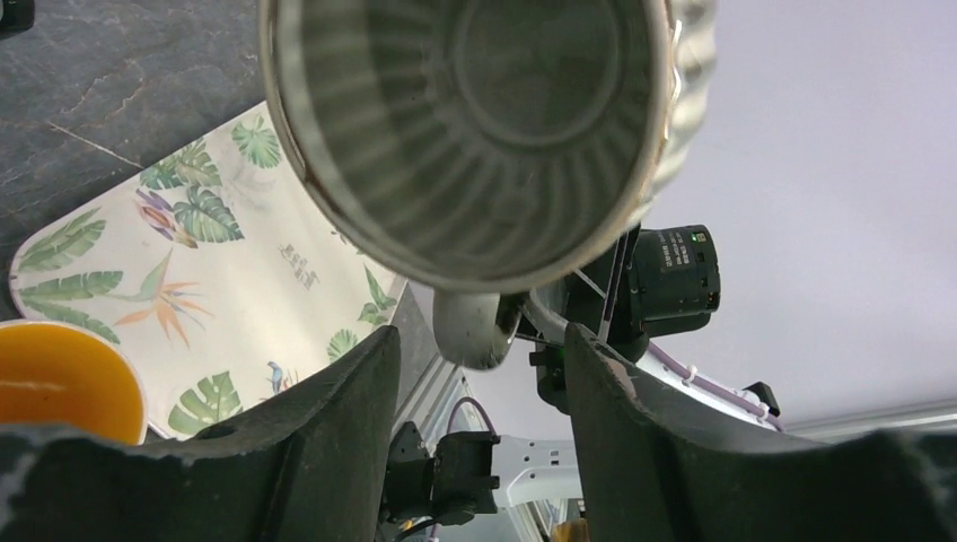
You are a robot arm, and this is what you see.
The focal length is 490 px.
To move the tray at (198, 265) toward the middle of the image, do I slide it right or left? Right.
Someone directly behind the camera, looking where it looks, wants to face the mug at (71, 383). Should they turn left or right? Left.
